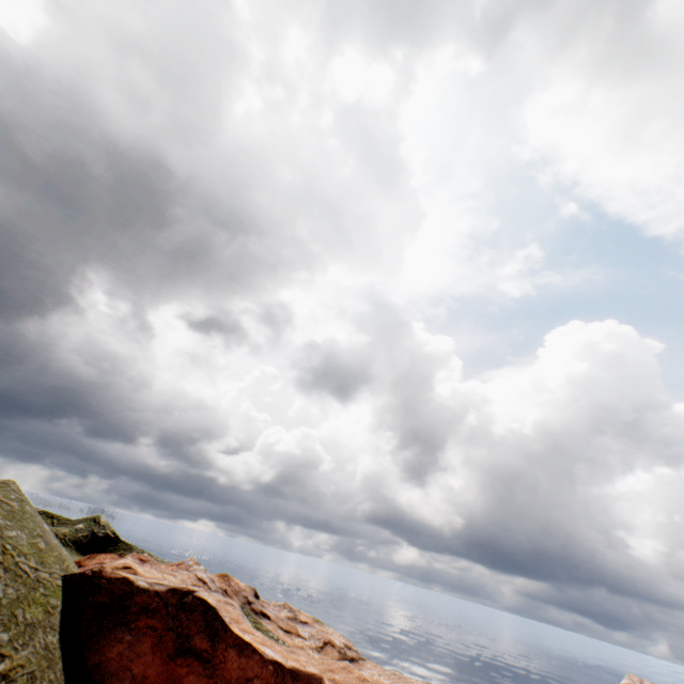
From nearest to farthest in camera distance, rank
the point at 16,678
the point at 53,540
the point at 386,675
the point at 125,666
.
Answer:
the point at 16,678
the point at 125,666
the point at 53,540
the point at 386,675

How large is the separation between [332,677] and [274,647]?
8.08 metres

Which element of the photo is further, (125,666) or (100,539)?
(100,539)

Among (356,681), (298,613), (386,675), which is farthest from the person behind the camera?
(298,613)

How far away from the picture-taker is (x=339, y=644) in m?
43.2

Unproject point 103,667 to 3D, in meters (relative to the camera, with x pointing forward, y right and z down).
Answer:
(22.02, -15.38, 20.95)

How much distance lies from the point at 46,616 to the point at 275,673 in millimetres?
15684

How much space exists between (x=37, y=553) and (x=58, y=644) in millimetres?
6531

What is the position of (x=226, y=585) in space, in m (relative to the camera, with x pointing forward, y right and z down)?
(39.03, -13.23, 27.75)

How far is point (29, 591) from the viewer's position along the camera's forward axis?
2183 centimetres

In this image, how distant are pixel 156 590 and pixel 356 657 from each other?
3099 centimetres

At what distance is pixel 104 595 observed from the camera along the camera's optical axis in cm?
2469

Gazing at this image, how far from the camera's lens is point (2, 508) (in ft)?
83.1

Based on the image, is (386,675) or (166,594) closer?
(166,594)

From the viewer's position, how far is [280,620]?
138ft

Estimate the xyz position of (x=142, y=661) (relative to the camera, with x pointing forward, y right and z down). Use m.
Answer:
(22.61, -13.18, 21.09)

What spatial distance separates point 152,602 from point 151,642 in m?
2.49

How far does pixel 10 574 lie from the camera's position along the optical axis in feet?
70.5

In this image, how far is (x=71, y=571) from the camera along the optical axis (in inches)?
1032

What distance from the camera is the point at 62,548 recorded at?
28547 mm

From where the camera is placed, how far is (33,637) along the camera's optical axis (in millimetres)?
20109

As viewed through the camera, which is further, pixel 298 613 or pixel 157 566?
pixel 298 613

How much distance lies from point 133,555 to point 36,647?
1404 centimetres
